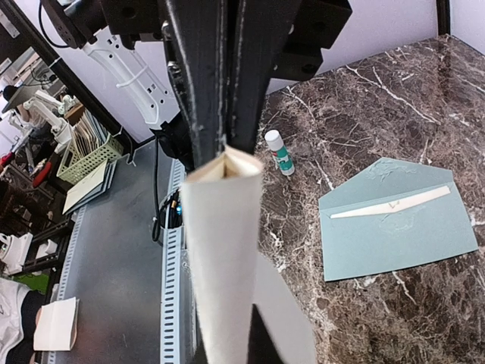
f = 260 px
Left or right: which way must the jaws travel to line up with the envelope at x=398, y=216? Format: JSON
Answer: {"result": "right"}
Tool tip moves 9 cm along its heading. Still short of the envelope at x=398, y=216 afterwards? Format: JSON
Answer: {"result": true}
